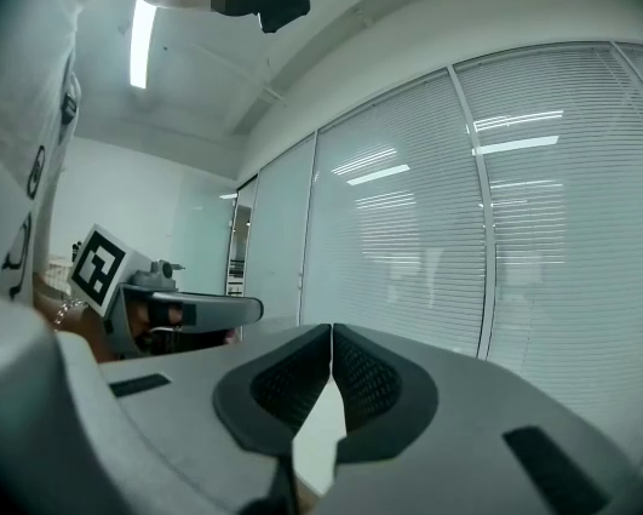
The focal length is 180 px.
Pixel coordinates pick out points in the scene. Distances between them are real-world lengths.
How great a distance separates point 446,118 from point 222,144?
3.34 metres

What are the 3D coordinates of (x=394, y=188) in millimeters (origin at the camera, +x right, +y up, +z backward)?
(363, 345, -831)

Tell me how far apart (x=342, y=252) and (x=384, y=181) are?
1.524ft

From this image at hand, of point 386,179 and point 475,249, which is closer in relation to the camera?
point 475,249

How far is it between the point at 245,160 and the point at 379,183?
2.59m

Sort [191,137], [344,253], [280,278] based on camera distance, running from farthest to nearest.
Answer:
[191,137] → [280,278] → [344,253]

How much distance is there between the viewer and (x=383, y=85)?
2.794ft

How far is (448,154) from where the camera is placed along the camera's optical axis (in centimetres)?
62.6

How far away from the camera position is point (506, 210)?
465 millimetres

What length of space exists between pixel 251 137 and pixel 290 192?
2043 mm

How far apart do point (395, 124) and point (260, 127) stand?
2.38 metres

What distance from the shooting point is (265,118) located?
7.478 feet

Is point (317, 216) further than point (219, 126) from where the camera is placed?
No

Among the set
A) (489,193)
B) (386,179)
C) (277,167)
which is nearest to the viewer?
(489,193)

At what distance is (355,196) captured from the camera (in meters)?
1.01

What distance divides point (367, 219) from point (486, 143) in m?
0.67

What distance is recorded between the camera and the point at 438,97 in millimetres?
619

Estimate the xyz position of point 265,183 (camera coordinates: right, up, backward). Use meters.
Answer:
(-0.633, 0.811, -1.910)

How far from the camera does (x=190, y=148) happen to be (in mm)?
2330

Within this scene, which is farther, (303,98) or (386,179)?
(303,98)

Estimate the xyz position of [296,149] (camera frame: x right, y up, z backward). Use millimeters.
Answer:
(-253, 997, -1533)

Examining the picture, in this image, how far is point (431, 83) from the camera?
633 millimetres

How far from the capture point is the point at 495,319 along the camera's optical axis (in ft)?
1.59
